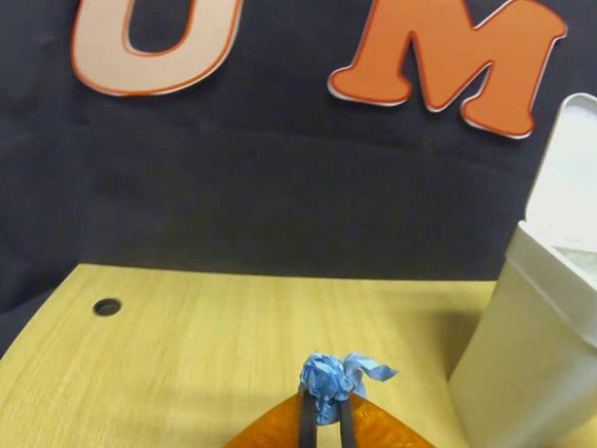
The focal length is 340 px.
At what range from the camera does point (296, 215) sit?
0.460 m

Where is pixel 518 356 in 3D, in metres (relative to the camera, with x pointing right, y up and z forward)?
(0.190, -0.127, 0.217)

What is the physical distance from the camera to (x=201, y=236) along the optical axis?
0.467m

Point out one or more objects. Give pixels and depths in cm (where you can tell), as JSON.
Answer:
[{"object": "wooden desktop", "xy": [162, 372], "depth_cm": 32.7}, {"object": "white bin", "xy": [553, 351]}, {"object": "blue crumpled paper", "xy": [335, 375]}]

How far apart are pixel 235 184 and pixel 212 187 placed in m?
0.033

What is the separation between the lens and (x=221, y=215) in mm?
451

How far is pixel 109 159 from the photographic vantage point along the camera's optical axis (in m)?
0.392

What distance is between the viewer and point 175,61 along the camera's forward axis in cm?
33.0

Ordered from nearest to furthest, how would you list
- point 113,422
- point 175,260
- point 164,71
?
point 113,422, point 164,71, point 175,260

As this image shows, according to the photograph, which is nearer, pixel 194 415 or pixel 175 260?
pixel 194 415

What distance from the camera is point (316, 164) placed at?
0.422 meters

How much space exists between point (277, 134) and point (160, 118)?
151mm

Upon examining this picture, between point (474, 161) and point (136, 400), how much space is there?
56.8 cm

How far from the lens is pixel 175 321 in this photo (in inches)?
16.20

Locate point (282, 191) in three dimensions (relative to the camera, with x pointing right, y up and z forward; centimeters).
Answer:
(-2.2, 5.0, 43.9)

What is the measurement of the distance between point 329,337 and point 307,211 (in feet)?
0.655

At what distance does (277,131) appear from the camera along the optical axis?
0.393 meters

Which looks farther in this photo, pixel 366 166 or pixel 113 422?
pixel 366 166
